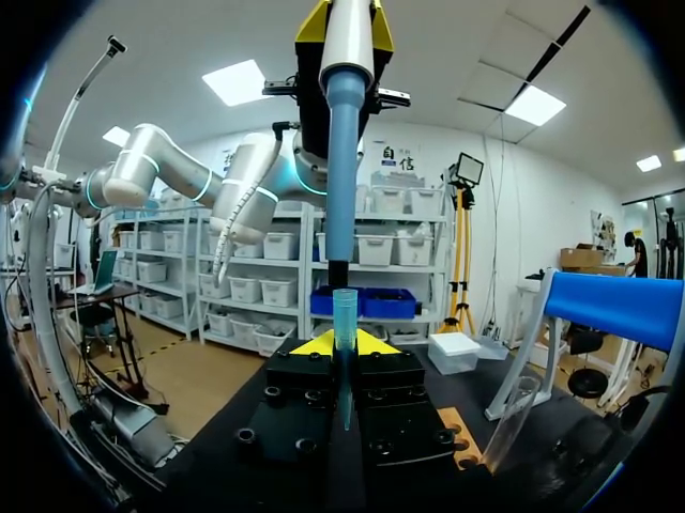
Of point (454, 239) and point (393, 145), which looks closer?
point (454, 239)

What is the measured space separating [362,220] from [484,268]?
1.499m

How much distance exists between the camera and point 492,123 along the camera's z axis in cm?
195.9

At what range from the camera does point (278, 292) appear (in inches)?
74.09

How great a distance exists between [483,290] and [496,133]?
1.985 meters

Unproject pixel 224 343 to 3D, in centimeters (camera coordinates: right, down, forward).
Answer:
(-132.4, 101.3, 202.1)

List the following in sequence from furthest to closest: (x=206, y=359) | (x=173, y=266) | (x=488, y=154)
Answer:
(x=173, y=266), (x=488, y=154), (x=206, y=359)

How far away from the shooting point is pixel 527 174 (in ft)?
7.237

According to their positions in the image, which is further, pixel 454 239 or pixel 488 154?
pixel 488 154

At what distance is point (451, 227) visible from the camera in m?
1.709

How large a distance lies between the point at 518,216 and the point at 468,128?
49.67 inches

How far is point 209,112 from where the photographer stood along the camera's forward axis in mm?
1984

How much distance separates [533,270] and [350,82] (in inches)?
126.04

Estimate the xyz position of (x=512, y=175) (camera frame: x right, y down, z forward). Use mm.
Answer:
(2128, -955, 2227)

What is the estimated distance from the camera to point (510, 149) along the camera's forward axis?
87.87 inches

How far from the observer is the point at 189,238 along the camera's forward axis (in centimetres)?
211.3

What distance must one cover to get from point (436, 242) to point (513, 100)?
5.791 ft

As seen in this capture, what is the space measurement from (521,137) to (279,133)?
3271 mm

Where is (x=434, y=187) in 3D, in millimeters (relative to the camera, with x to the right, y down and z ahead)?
(955, -685, 2293)

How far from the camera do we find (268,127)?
250.0 centimetres

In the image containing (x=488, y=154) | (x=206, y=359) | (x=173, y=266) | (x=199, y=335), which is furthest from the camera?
(x=173, y=266)

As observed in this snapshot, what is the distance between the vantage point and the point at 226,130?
2468 mm
